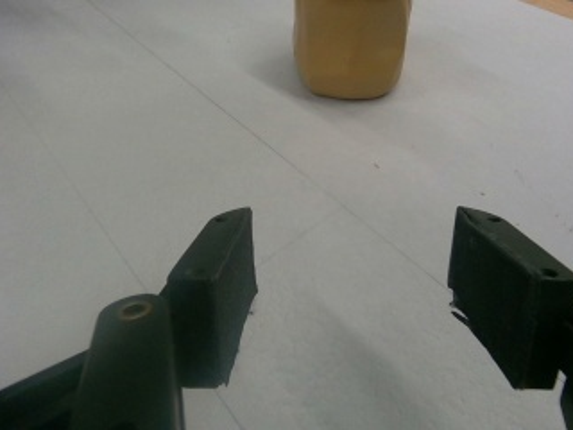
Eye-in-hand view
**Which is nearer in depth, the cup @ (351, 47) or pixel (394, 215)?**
pixel (394, 215)

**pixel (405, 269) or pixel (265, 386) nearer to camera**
pixel (265, 386)

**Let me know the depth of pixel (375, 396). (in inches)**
5.2 inches

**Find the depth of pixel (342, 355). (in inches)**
5.6 inches

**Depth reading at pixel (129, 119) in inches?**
9.4 inches

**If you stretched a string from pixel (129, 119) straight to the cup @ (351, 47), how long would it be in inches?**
5.4 inches

